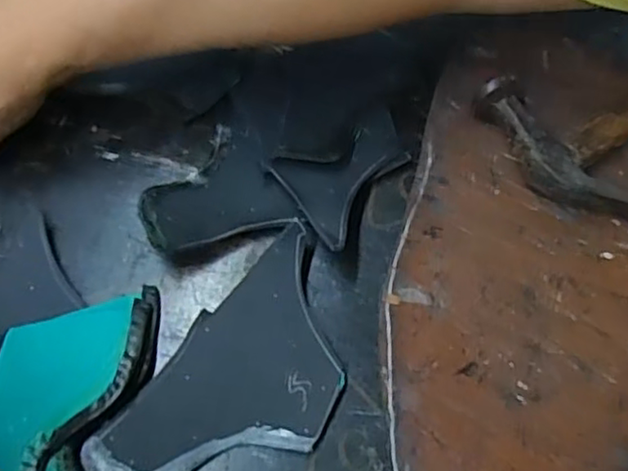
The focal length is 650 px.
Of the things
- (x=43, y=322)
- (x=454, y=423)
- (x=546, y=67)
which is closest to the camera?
(x=454, y=423)

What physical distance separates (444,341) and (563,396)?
0.197 ft

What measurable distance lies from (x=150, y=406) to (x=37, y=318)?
0.235 feet

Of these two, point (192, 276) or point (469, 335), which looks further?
point (192, 276)

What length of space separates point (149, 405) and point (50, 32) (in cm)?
17.8

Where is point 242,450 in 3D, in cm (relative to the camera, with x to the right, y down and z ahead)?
(-3.3, 10.0, 30.9)

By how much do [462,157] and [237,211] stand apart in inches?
4.86

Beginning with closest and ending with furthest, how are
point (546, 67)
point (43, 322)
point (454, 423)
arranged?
point (454, 423) → point (43, 322) → point (546, 67)

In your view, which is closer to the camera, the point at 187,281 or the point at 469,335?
the point at 469,335

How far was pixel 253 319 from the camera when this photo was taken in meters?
0.33

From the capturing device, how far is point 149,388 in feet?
1.04

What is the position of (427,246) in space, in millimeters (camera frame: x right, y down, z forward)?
(58, 6, 324)

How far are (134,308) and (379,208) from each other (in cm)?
13.7

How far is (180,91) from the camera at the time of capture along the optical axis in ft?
1.23

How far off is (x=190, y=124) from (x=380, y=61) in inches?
4.56

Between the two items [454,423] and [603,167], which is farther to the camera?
[603,167]

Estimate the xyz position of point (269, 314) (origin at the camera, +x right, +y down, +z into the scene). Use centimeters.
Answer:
(-2.2, 3.9, 32.8)

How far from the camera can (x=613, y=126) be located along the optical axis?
12.66 inches

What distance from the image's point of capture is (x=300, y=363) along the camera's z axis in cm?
32.0

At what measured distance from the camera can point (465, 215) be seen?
1.084ft

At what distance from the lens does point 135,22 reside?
29.6 cm

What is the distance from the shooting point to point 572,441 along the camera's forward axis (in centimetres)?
29.1

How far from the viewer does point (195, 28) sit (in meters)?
0.30
